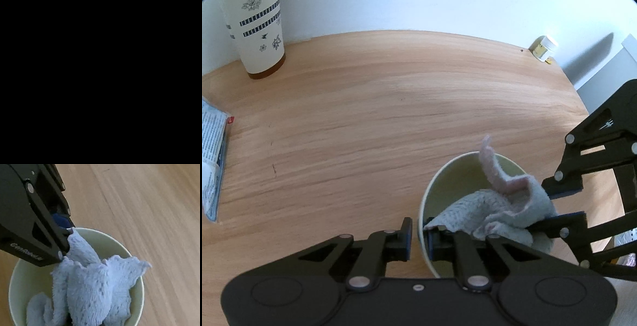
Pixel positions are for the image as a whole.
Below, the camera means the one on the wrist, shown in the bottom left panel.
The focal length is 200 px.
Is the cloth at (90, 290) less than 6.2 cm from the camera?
no
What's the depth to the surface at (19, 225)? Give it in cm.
8.6 cm
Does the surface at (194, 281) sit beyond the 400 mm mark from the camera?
no
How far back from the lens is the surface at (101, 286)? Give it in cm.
11.3 cm
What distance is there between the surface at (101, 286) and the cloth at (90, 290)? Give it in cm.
0.7 cm
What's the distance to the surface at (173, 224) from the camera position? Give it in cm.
27.6 cm
